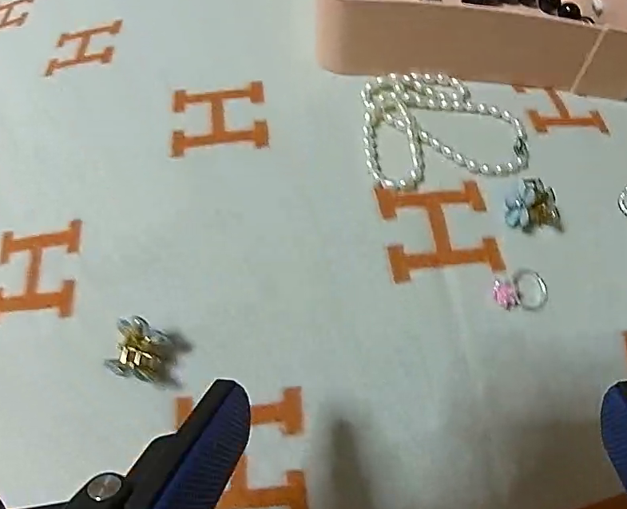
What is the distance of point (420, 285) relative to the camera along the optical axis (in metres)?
0.180

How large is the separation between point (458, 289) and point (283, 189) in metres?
0.081

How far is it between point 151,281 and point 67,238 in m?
0.049

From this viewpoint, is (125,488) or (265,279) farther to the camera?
(265,279)

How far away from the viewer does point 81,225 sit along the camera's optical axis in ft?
0.647

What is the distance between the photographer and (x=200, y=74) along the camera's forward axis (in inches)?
9.36

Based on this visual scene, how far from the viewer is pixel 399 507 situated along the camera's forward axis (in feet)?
0.470

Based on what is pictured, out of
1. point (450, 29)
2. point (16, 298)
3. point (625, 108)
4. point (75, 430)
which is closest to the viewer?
point (75, 430)

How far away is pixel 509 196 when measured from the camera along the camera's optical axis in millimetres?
198

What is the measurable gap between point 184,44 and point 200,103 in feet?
0.173

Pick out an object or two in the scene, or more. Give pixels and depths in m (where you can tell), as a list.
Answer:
- blanket (102, 195): 0.204 m
- pearl necklace (438, 131)
- gold brooch (138, 350): 0.160 m
- pink tray (470, 51): 0.216 m

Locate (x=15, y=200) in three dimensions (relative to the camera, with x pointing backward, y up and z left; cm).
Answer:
(-20.5, 2.5, 14.6)

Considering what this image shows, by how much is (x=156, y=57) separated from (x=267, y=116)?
0.083m

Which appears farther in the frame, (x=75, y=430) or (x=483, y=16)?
(x=483, y=16)

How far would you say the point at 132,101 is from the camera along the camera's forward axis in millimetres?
231

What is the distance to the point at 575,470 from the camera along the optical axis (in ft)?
0.471

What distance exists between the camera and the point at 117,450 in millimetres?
155

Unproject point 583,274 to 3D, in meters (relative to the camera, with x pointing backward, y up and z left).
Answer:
(-0.179, -0.008, -0.110)
